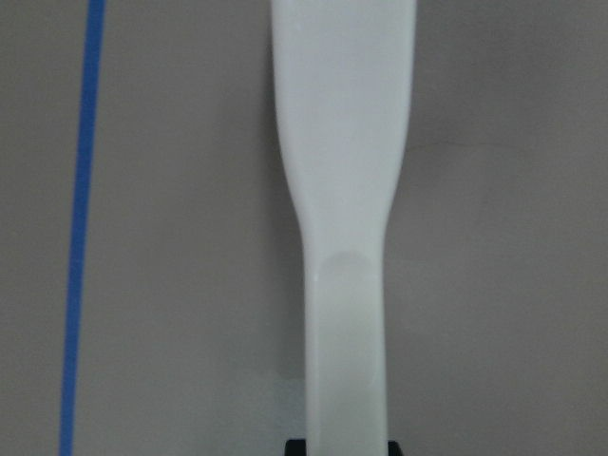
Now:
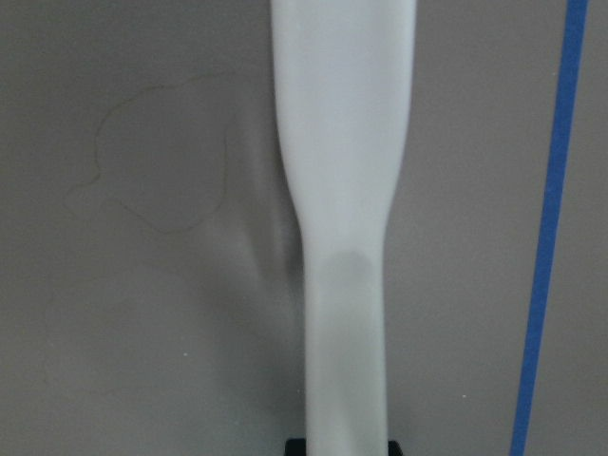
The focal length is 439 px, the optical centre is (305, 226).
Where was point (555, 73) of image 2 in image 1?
out of view
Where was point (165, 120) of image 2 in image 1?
[445, 170]
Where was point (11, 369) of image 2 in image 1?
[230, 335]
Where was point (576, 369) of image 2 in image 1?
out of view
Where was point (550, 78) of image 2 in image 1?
out of view
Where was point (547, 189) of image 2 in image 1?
out of view
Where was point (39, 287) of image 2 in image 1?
[285, 274]
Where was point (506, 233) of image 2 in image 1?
out of view
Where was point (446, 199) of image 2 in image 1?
out of view
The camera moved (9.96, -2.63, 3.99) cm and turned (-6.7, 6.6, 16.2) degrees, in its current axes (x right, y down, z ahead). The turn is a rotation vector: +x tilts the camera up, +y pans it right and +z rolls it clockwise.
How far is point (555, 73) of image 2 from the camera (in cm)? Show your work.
In image 1: out of view, so can't triangulate
Estimated depth ≈ 21.3 cm
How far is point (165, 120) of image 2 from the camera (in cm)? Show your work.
In image 1: (445, 170)
Lens distortion: small
With the camera's turn undone = (445, 170) rotated by (6.7, -6.6, -16.2) degrees = (366, 90)
Shift in x = 366 − 165 = 201 px
Pixels from centre = 366 − 305 = 61 px
Depth = (focal length × move right − pixels from centre × move ahead) / shift = (439 × 9.96 − 61 × 3.99) / 201 = (4372.44 − 243.39) / 201 = 4129.05 / 201 = 20.5 cm
